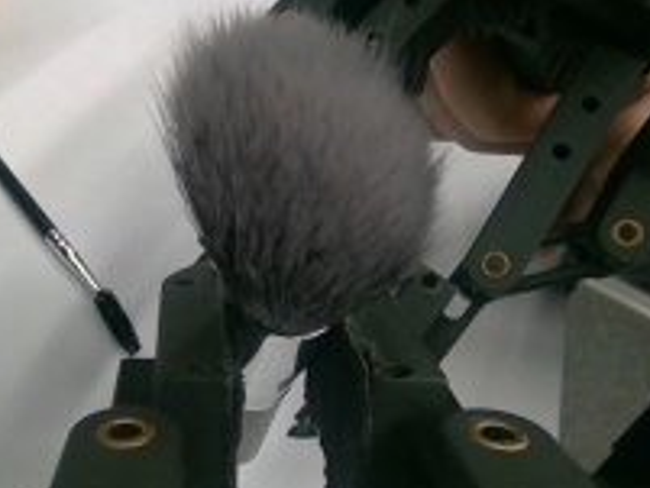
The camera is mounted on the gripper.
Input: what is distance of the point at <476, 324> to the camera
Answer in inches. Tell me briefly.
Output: Somewhere near 12 inches.
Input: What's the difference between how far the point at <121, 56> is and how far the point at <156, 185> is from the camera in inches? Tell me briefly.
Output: My estimate is 2 inches.
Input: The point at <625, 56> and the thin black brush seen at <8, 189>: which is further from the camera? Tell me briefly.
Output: I'd go with the thin black brush seen at <8, 189>.
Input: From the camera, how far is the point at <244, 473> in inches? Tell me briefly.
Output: Close to 9 inches.
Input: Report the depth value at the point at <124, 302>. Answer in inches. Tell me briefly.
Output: The point at <124, 302> sits about 10 inches away.
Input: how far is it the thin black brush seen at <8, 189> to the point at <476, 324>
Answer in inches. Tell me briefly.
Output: Estimated: 8 inches.
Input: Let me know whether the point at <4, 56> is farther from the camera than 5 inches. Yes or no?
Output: Yes
